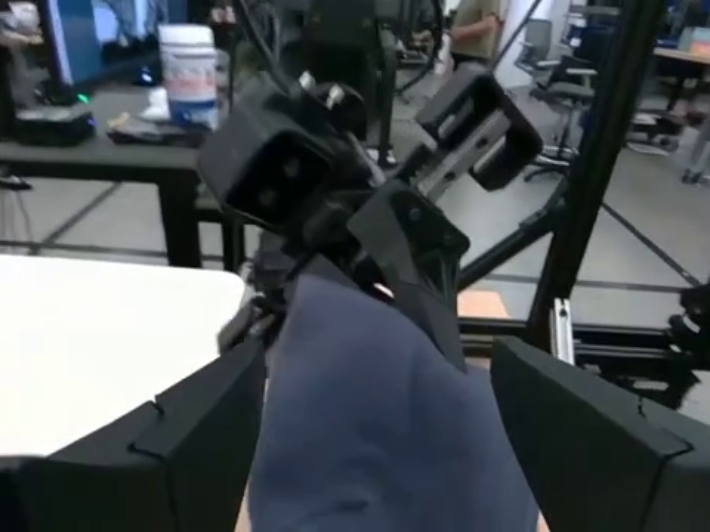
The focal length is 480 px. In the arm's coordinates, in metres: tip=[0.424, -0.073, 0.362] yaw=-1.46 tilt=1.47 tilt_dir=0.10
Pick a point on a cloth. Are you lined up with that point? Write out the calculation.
Cloth: pixel (383, 455)
Going straight down, the gripper lands at: (355, 515)
Offset right in the image: about 0.009 m
Offset up in the image: about 0.014 m
Image right, in the arm's axes = (cos(yaw), sin(yaw)) = (cos(-1.46), sin(-1.46)) = (0.111, -0.994)
Image up, in the arm's axes = (-sin(yaw), cos(yaw)) = (0.994, 0.111)
Move = offset right * image right + offset up * image up = 0.009 * (0.111, -0.994) + 0.014 * (0.994, 0.111) = (0.015, -0.007) m
Goal = tip + move = (0.424, -0.073) + (0.015, -0.007) = (0.439, -0.080) m
Length of the move = sqrt(0.015^2 + (-0.007)^2) = 0.017 m
Lined up (within 0.02 m)? 0.017 < 0.02, so yes
